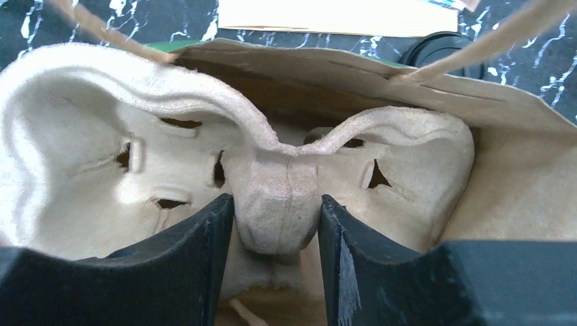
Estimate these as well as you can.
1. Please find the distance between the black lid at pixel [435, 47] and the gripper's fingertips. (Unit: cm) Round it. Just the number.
25
